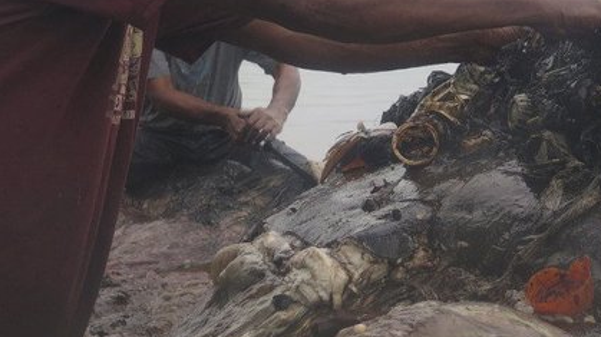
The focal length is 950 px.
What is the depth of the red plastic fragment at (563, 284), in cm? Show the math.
Edges: (524, 288), (594, 288)
Actual size ~ 16.8 cm
Size in pixels = 594 - 524 = 70 px
Depth = focal length * actual size / size in pixels = 950 * 16.8 / 70 = 228.0 cm
